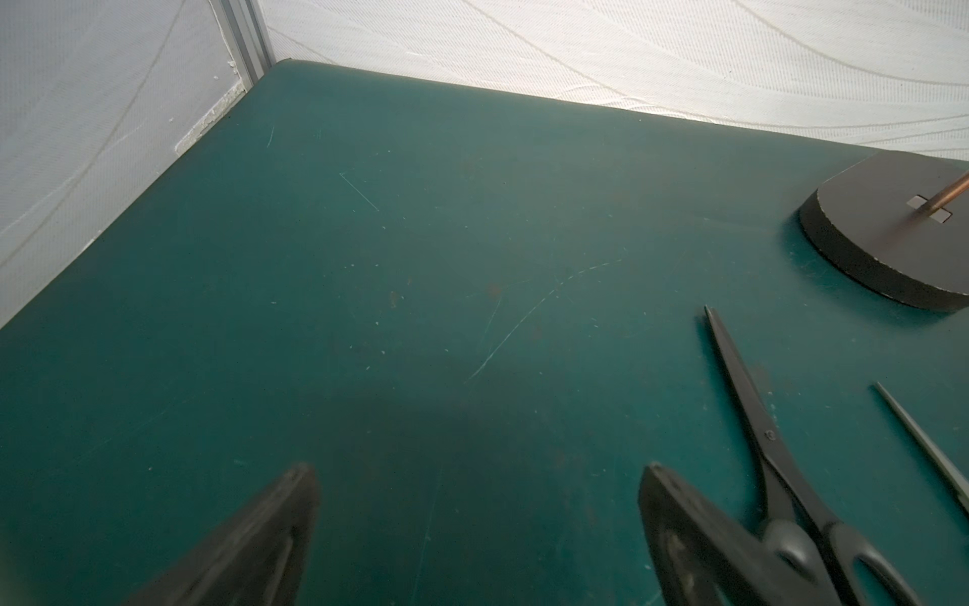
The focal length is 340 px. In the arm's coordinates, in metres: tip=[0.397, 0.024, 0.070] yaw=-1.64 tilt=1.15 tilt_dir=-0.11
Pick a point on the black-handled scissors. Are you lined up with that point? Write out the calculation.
Black-handled scissors: pixel (822, 550)
Where the gripper would land if it went straight down: (468, 518)
Error right in the image ≈ 0.151 m
Error up in the image ≈ -0.011 m
Image right, in the arm's axes = (cos(yaw), sin(yaw)) = (cos(-1.64), sin(-1.64)) = (-0.069, -0.998)
Image up, in the arm's axes = (-sin(yaw), cos(yaw)) = (0.998, -0.069)
Move = error right · image right + error up · image up = 0.151 · (-0.069, -0.998) + (-0.011) · (0.998, -0.069) = (-0.021, -0.150) m
Target = tip + move = (0.397, 0.024) + (-0.021, -0.150) = (0.376, -0.126) m
Distance to move = √((-0.021)² + (-0.150)²) = 0.151 m
Lined up (within 0.02 m)? 0.151 ≥ 0.02, so no
